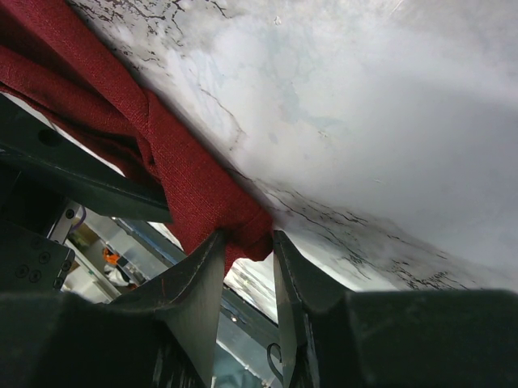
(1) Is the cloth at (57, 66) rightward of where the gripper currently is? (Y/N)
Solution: N
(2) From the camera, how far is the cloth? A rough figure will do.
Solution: The distance between the lens and the cloth is 6 in.
